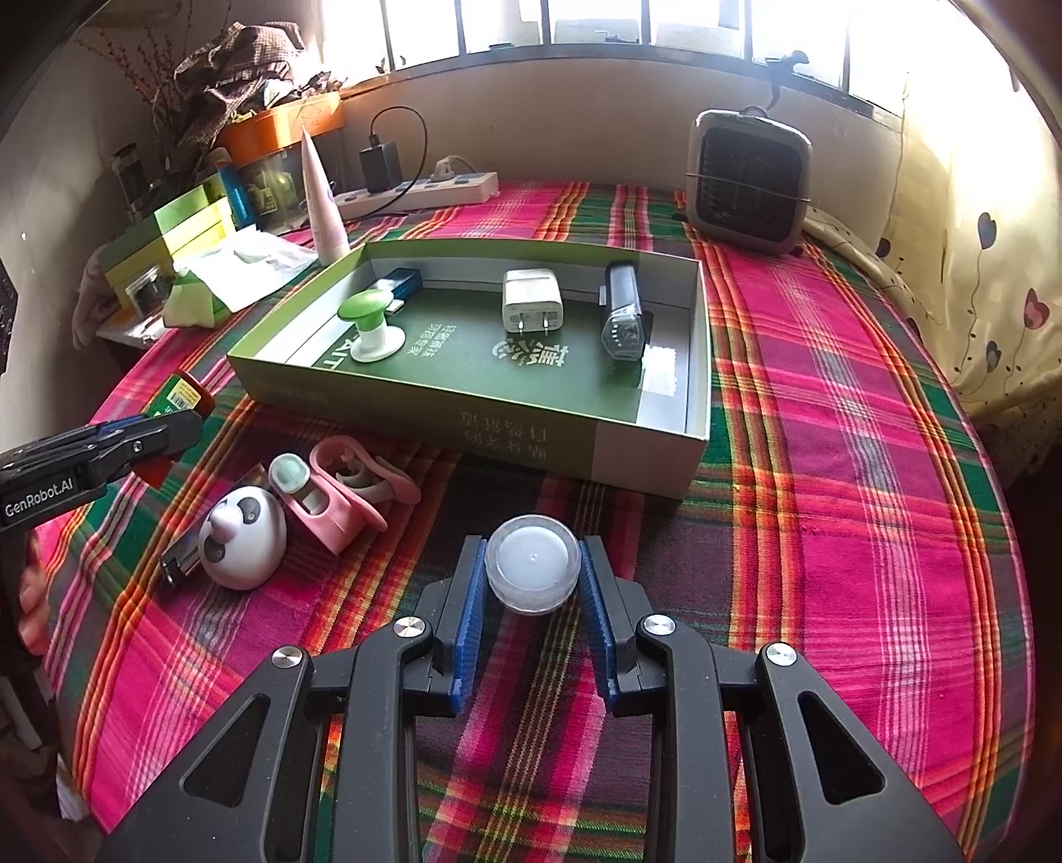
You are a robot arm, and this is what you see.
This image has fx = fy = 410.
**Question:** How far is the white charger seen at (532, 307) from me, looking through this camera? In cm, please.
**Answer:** 21 cm

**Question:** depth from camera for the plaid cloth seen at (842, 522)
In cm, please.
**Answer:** 13 cm

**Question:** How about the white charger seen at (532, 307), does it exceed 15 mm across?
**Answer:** Yes

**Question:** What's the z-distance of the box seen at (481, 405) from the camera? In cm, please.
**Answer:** 14 cm

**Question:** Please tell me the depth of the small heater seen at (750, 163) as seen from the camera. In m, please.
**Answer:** 0.26 m

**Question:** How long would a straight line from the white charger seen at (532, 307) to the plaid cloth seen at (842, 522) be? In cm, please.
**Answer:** 19 cm

